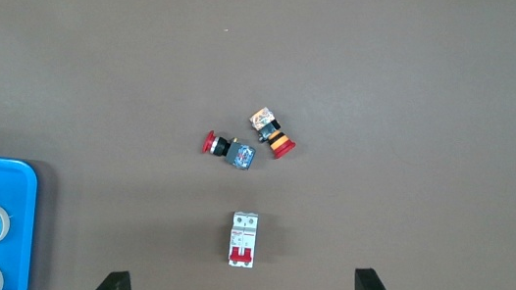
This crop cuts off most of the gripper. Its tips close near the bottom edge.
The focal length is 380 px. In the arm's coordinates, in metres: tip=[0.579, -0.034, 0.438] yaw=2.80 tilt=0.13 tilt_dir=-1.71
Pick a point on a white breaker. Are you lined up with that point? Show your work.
White breaker: at (242, 239)
Where the gripper would land: (266, 179)
Gap right in the picture ≈ -0.033 m
Gap up in the picture ≈ -0.080 m
Picture right, in the arm's axes = (cos(yaw), sin(yaw)) = (cos(2.80), sin(2.80)) = (-0.942, 0.335)
Picture up, in the arm's axes = (-sin(yaw), cos(yaw)) = (-0.335, -0.942)
Move = gap right × picture right + gap up × picture up = -0.033 × (-0.942, 0.335) + (-0.080) × (-0.335, -0.942) = (0.058, 0.064) m
New position = tip + move = (0.579, -0.034) + (0.058, 0.064) = (0.637, 0.030) m
Distance to move = √(0.058² + 0.064²) = 0.086 m
Lined up (within 0.02 m)? 0.086 ≥ 0.02, so no
